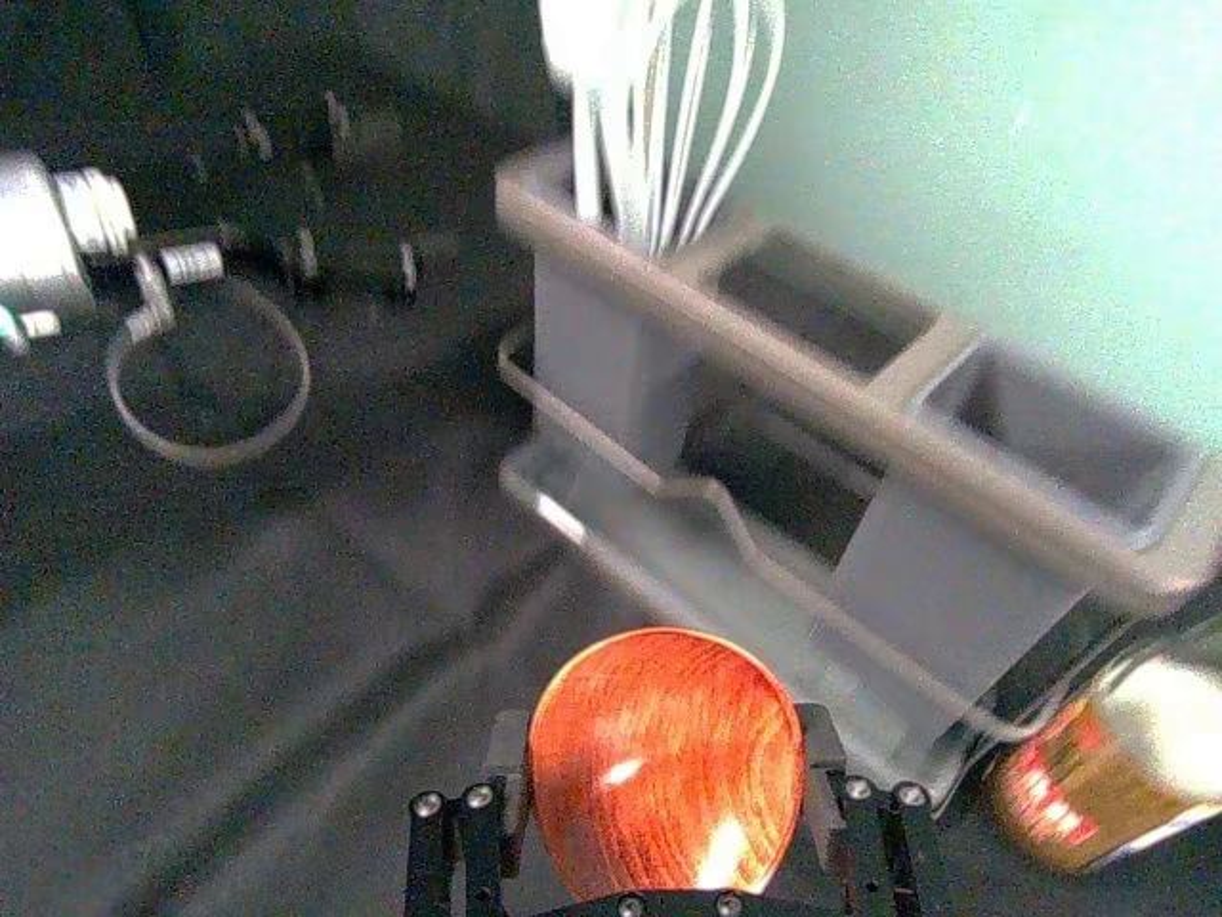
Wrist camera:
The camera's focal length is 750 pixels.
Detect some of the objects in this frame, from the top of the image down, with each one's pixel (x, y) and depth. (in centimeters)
- gray utensil holder: [617, 367], 27.7 cm
- gray utensil holder: [917, 572], 22.6 cm

